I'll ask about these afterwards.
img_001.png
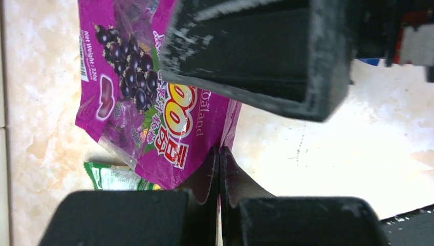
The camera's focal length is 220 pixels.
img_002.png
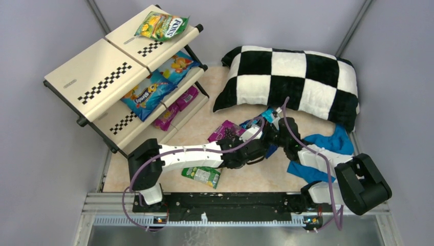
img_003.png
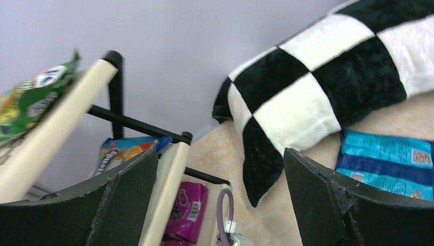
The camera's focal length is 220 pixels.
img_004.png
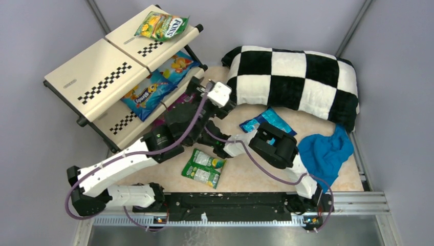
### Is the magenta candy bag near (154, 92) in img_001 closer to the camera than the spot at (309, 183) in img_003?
No

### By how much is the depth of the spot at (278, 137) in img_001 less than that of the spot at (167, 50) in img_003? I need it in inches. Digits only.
15.1

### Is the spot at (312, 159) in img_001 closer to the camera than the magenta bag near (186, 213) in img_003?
Yes

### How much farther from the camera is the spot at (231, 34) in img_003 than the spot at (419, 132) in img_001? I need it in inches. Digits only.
18.1

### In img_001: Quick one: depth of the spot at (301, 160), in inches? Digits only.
8.7

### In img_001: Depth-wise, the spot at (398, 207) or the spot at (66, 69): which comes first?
spot at (398, 207)

